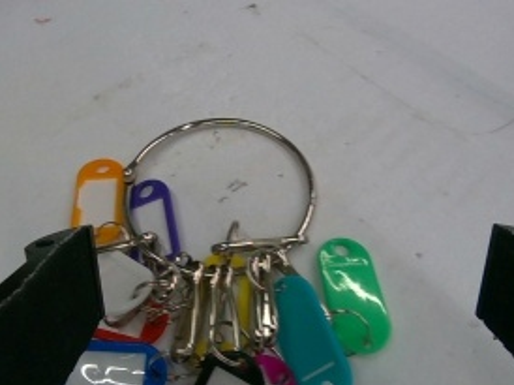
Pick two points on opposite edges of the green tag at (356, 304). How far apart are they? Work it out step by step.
Real size ≈ 4.6 cm
Edges: (338, 239), (369, 352)
Size in the image = √((369 - 338)² + (352 - 239)²) = 117 px
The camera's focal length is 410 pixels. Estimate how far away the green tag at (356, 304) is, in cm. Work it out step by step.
Depth = focal length · real size / size in the image = 410 · 4.6 / 117 = 16.1 cm
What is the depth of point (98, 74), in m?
0.233
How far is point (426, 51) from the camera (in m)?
0.235
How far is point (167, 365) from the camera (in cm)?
14.5
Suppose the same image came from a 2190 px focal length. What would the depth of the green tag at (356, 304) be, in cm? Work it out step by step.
Depth = focal length · real size / size in the image = 2190 · 4.6 / 117 = 86.1 cm
